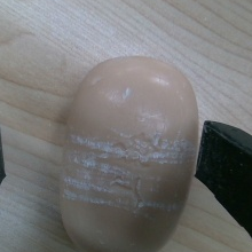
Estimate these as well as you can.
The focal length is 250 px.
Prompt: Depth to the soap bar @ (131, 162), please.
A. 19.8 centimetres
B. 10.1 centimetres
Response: B. 10.1 centimetres

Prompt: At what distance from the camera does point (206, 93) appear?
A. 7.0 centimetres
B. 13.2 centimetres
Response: B. 13.2 centimetres

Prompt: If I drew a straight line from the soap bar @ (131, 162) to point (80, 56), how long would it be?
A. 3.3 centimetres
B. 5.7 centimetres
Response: B. 5.7 centimetres

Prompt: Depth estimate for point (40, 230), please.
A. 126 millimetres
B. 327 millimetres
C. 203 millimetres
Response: A. 126 millimetres

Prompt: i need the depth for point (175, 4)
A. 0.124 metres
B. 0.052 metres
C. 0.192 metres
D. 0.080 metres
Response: A. 0.124 metres

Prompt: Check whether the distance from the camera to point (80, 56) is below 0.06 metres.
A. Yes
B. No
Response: B. No

